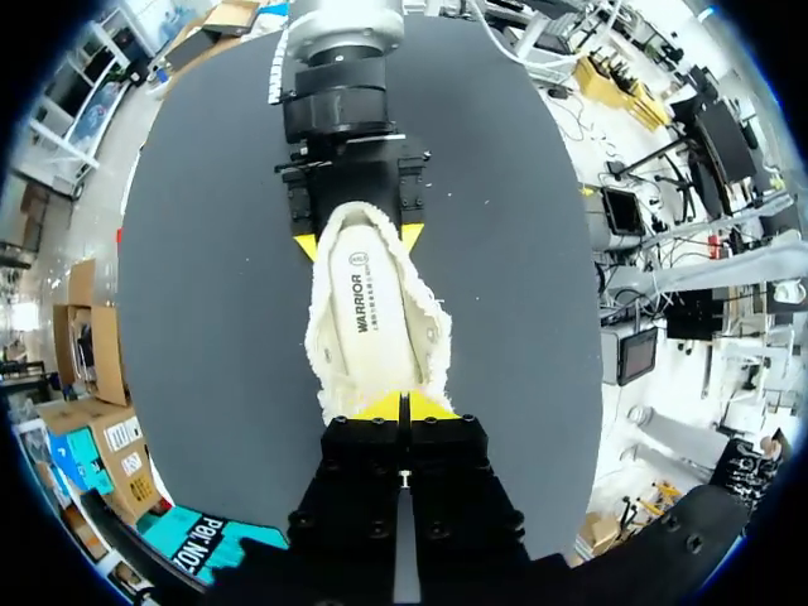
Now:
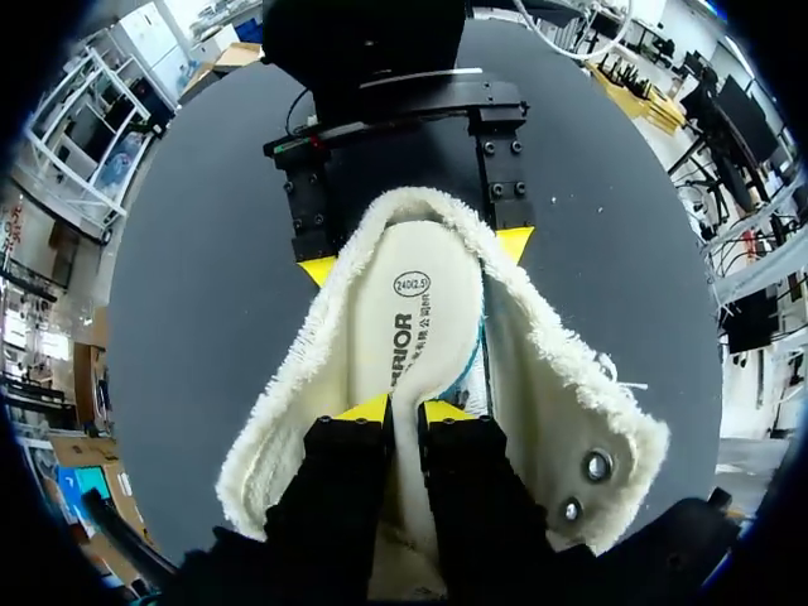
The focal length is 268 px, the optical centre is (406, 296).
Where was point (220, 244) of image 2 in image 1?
[230, 215]
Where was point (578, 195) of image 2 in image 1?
[475, 195]
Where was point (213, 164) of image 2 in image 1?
[217, 149]
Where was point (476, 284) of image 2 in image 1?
[383, 253]
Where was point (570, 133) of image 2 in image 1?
[486, 144]
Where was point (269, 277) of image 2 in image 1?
[269, 240]
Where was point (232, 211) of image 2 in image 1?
[238, 192]
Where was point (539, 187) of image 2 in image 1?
[445, 189]
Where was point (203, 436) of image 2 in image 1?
[218, 348]
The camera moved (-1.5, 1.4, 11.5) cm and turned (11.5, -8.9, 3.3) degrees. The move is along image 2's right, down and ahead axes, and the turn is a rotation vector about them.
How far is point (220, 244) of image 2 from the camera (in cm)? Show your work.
Same point in image 1: (230, 215)
Lens distortion: too large to triangulate
Depth by eye ≈ 17.0 cm
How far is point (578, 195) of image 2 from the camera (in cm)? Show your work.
Same point in image 1: (475, 195)
Lens distortion: too large to triangulate
Depth by eye ≈ 15.6 cm
